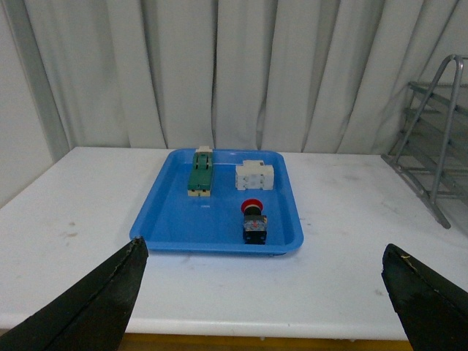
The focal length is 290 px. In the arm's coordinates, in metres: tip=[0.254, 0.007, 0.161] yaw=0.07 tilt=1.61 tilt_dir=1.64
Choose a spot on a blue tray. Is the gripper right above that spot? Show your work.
Blue tray: at (169, 227)
Spot straight below the gripper: below the picture
Offset right in the picture ≈ -0.112 m
Offset up in the picture ≈ 0.324 m
Picture right, in the arm's axes = (cos(yaw), sin(yaw)) = (cos(0.07), sin(0.07)) = (0.998, 0.070)
Picture up, in the arm's axes = (-sin(yaw), cos(yaw)) = (-0.070, 0.998)
Move = offset right × picture right + offset up × picture up = -0.112 × (0.998, 0.070) + 0.324 × (-0.070, 0.998) = (-0.134, 0.316) m
New position = tip + move = (0.254, 0.007) + (-0.134, 0.316) = (0.120, 0.323) m
Distance to move = √((-0.134)² + 0.316²) = 0.343 m
Lined up (within 0.02 m)? 0.343 ≥ 0.02, so no
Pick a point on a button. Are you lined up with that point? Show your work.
Button: at (254, 219)
Spot straight below the gripper: below the picture
Offset right in the picture ≈ 0.029 m
Offset up in the picture ≈ 0.302 m
Picture right, in the arm's axes = (cos(yaw), sin(yaw)) = (cos(0.07), sin(0.07)) = (0.998, 0.070)
Picture up, in the arm's axes = (-sin(yaw), cos(yaw)) = (-0.070, 0.998)
Move = offset right × picture right + offset up × picture up = 0.029 × (0.998, 0.070) + 0.302 × (-0.070, 0.998) = (0.008, 0.303) m
New position = tip + move = (0.254, 0.007) + (0.008, 0.303) = (0.262, 0.310) m
Distance to move = √(0.008² + 0.303²) = 0.303 m
Lined up (within 0.02 m)? 0.303 ≥ 0.02, so no
